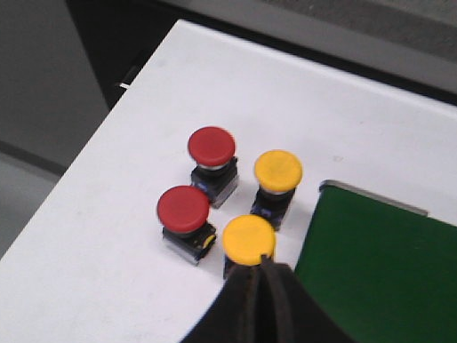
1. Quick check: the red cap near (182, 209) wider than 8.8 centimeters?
no
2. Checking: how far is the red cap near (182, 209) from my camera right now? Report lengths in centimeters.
~31.2 centimeters
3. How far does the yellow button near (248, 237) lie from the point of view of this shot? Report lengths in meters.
~0.303 meters
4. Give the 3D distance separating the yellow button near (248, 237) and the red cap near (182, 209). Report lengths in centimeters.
~5.2 centimeters
